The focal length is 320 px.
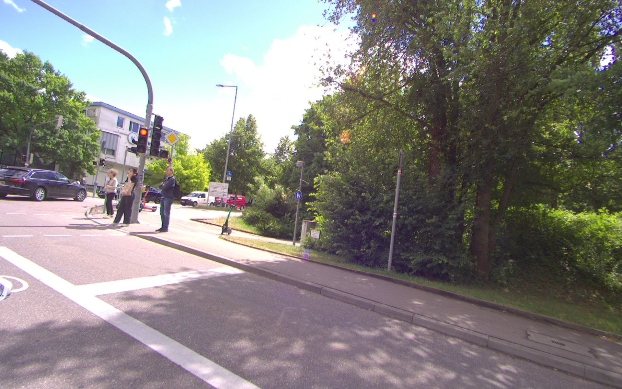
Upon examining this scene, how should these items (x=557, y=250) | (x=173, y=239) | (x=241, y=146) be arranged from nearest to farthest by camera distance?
1. (x=173, y=239)
2. (x=557, y=250)
3. (x=241, y=146)

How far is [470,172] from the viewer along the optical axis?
849cm

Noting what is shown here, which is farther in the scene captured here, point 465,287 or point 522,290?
point 522,290

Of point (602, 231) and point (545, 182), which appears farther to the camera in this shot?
point (602, 231)

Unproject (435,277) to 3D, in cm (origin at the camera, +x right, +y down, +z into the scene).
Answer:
(329, 189, 854)

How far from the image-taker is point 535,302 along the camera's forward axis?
701cm

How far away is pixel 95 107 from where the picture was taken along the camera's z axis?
39521 millimetres

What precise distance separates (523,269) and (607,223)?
10.7 ft

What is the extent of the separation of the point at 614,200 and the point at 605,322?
15.2 m

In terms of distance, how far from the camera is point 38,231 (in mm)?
7626

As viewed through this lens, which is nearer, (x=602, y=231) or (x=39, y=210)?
(x=602, y=231)

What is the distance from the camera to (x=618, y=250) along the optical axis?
995cm

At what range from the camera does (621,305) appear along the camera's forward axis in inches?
326

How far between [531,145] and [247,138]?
887 inches

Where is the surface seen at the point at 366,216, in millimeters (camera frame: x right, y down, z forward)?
(1518, 360, 8925)

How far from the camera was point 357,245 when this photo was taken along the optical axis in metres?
9.13

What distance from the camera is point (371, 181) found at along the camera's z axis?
908 cm

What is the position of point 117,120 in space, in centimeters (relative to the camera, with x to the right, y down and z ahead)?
(-2509, -1026, 4104)

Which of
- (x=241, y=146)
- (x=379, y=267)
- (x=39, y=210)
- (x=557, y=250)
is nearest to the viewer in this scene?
(x=379, y=267)

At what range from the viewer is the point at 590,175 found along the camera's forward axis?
999 centimetres

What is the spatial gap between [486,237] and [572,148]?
382cm

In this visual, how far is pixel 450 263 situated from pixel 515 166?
374cm

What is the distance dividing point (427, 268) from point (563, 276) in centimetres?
481
